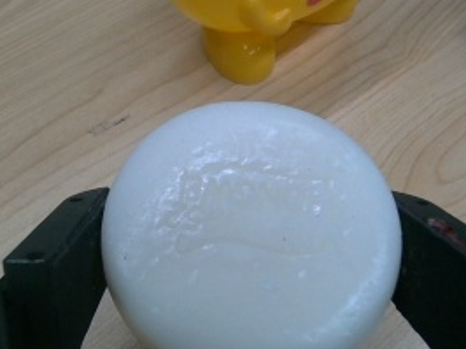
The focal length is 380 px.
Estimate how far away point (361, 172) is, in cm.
8.1
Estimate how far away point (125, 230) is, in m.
0.08
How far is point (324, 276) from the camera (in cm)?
7.2
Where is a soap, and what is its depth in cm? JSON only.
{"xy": [253, 230], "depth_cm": 7.5}
